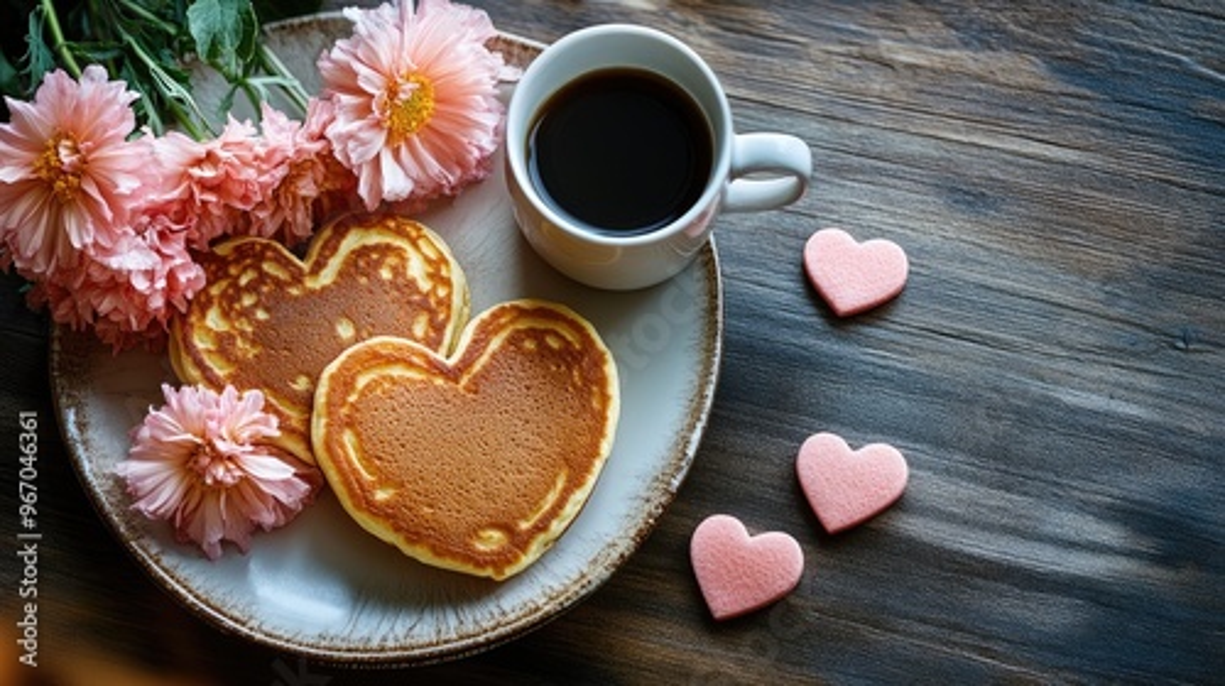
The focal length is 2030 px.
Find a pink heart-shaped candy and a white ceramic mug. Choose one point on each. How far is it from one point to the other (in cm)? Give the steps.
Pink heart-shaped candy: pixel (848, 481), depth ≈ 79.7 cm
White ceramic mug: pixel (723, 187), depth ≈ 73.1 cm
Offset in the image plane ≈ 12.3 cm
Depth offset = 79.7 - 73.1 = 6.6 cm
Distance = sqrt(offset in the image plane^2 + depth offset^2) = sqrt(12.3^2 + 6.6^2) = 14.0 cm
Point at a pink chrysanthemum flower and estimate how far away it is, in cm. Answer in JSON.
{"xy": [214, 469], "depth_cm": 72.2}
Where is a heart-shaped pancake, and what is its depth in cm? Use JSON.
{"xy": [471, 437], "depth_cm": 75.2}
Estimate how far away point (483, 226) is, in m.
0.785
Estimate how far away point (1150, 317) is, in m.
0.820
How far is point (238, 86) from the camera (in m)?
0.757
